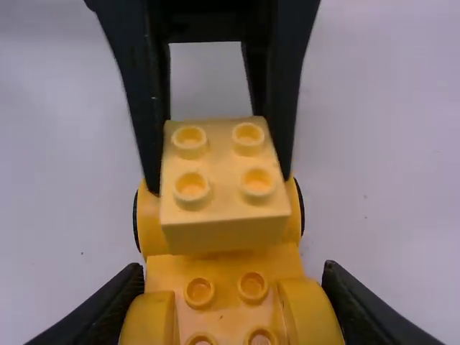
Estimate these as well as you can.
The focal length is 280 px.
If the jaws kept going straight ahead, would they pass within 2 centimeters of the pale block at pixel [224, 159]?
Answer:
no
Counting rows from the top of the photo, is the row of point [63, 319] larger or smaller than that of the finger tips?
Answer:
larger
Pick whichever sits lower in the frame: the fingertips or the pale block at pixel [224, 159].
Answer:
the fingertips
